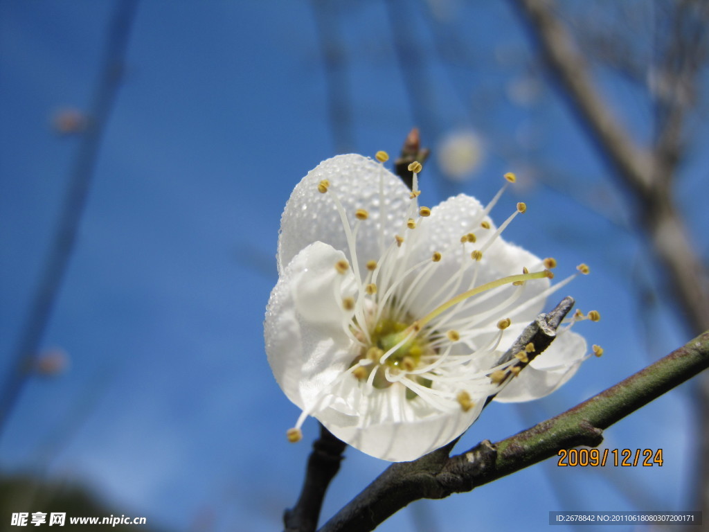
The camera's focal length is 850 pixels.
- How far is point (338, 323) to the dewy petal at (306, 323)?
- About 3 millimeters.
- Check whether the distance from the camera to the dewy petal at (306, 323) is below 90 millimeters.
- yes
- what depth is point (326, 339) at
- About 64 millimeters.
- What distance separates point (313, 343) from the camera?
- It's about 63 millimeters away.
- For this image, determine the depth of point (337, 357).
- 64 millimeters, roughly.
- Checking: how far is point (338, 323) from my camera right now?
- That's 65 millimeters.
